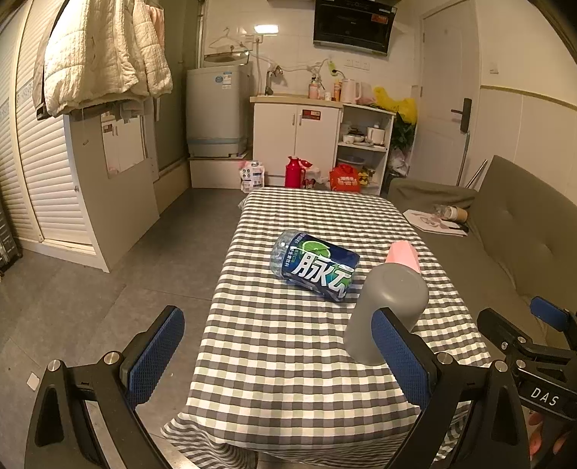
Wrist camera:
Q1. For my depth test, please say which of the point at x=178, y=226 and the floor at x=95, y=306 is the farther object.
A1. point at x=178, y=226

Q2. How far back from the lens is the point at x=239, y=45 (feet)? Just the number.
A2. 6

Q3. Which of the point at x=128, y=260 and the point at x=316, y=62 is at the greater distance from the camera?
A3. point at x=316, y=62

